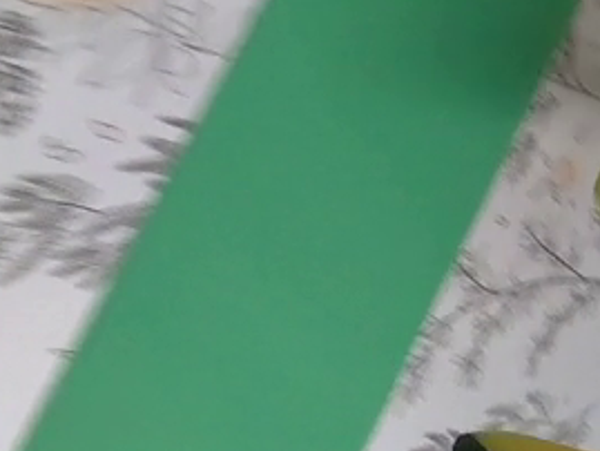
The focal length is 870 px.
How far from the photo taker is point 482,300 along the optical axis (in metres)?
0.263

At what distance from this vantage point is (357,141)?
217 mm

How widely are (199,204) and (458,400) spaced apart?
0.115m

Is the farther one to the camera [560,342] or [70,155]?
[560,342]

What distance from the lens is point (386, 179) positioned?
0.744 feet

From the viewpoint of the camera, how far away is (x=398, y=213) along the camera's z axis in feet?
0.762

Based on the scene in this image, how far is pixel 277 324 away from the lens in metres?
0.216

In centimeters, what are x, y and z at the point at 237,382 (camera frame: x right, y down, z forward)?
(-1.5, 3.7, 21.2)

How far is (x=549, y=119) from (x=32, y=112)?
0.159m

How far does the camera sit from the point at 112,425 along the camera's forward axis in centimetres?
19.2

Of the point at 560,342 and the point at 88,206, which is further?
the point at 560,342

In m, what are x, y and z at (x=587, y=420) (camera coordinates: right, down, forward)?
(0.096, 0.065, 0.313)

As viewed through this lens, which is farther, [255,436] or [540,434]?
[540,434]

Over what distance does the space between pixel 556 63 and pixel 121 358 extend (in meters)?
0.151

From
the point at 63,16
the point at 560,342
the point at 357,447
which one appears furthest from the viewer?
the point at 560,342

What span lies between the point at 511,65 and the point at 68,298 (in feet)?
0.457

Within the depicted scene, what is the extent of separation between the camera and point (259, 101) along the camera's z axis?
0.196 metres

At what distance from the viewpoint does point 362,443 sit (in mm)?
245

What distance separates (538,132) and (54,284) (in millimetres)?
151

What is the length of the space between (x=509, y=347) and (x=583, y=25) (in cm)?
9.8

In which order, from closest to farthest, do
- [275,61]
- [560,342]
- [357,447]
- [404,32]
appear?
[275,61] → [404,32] → [357,447] → [560,342]

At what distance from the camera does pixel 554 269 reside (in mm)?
281

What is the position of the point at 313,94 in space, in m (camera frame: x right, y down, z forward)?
(0.003, -0.031, 0.205)
